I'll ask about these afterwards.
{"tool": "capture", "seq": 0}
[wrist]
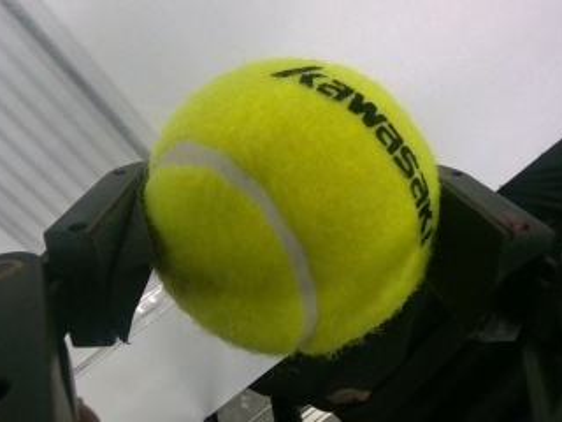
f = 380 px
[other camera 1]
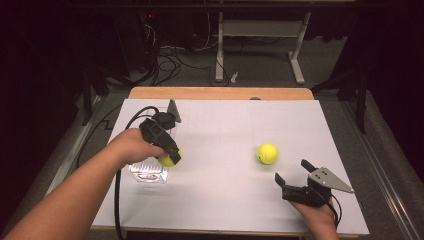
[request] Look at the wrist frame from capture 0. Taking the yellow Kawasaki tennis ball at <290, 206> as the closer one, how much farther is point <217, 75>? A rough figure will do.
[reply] About 13 centimetres.
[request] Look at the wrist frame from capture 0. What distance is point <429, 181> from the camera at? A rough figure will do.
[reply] Maybe 9 centimetres.
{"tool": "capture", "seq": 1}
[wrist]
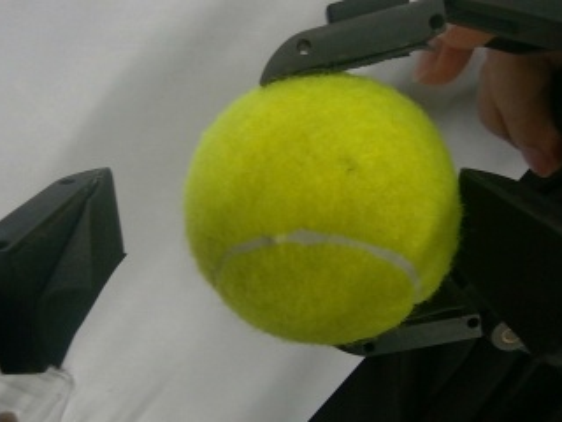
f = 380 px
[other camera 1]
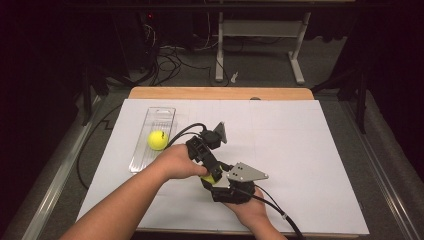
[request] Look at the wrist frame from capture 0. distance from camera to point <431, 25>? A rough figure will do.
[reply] I'd say 25 centimetres.
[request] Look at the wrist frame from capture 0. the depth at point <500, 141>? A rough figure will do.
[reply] The camera is 27 centimetres from point <500, 141>.
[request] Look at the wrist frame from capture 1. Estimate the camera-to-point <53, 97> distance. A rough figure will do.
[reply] Close to 15 centimetres.
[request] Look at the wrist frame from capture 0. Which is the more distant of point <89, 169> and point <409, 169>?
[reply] It's point <89, 169>.
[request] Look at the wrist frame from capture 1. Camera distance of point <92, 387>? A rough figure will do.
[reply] Its depth is about 16 centimetres.
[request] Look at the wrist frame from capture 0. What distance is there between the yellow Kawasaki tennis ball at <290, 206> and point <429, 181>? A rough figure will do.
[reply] approx 3 centimetres
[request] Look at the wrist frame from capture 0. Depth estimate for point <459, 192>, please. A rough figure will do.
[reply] Around 9 centimetres.
